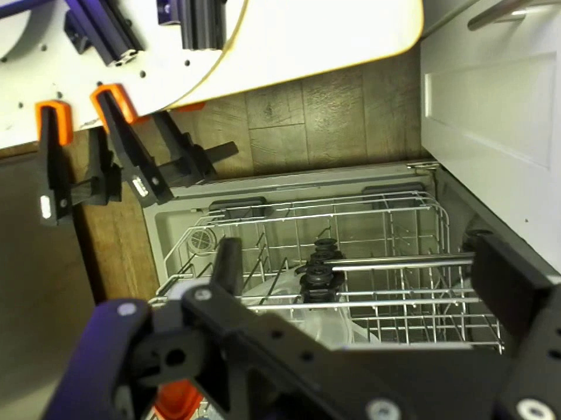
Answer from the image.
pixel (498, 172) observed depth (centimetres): 43.4
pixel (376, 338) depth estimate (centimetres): 62.8
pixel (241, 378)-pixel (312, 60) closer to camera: pixel (241, 378)
